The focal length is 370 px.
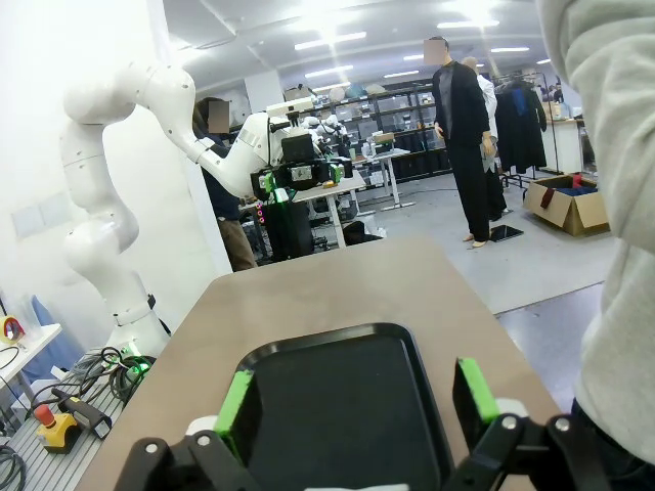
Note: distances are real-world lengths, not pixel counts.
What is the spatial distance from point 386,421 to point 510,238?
2.980m

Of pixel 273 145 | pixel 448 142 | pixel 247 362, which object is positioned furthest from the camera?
pixel 448 142

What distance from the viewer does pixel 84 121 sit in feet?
1.984

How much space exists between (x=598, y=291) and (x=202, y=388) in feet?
7.558

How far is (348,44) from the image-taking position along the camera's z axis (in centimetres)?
453.3

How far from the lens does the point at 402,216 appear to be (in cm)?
423.0

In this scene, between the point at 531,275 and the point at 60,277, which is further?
the point at 531,275

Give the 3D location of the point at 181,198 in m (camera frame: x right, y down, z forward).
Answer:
(-0.748, -0.297, 1.760)

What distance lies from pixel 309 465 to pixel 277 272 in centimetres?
59.1

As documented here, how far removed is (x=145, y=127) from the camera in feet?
5.325

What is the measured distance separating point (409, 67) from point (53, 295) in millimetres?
5753

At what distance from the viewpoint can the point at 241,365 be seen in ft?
1.733

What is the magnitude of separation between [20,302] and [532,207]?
3958 mm

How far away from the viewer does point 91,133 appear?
0.648m

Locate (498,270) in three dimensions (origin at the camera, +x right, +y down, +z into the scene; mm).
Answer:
(1243, 99, 2458)

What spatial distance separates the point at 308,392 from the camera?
0.456 m

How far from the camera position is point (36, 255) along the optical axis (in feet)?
5.879

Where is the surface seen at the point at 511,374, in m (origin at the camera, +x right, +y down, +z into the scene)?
(0.221, 0.142, 0.387)

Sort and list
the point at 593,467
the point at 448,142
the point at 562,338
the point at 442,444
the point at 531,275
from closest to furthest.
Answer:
the point at 593,467 → the point at 442,444 → the point at 562,338 → the point at 531,275 → the point at 448,142

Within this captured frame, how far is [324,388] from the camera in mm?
457

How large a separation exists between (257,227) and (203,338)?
3.192 metres

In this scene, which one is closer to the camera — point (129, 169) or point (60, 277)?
point (129, 169)

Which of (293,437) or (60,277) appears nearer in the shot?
(293,437)
